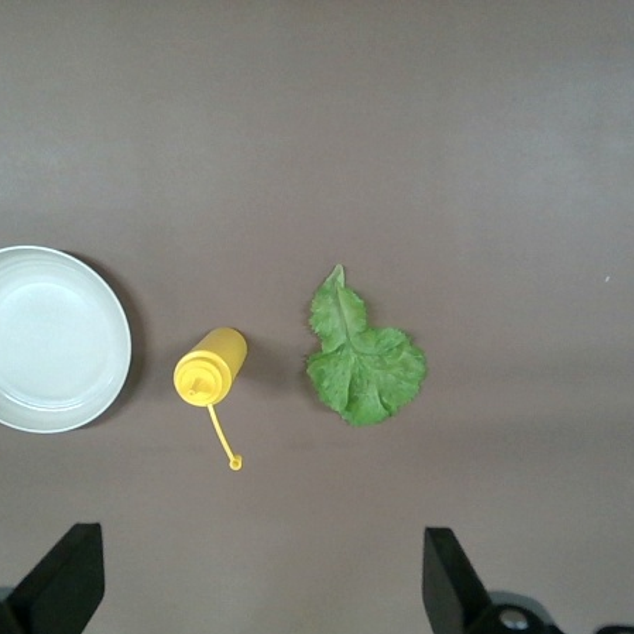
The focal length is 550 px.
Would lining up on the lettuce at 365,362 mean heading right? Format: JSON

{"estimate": true}

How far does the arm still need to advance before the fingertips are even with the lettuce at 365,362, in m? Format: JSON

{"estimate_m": 0.411}

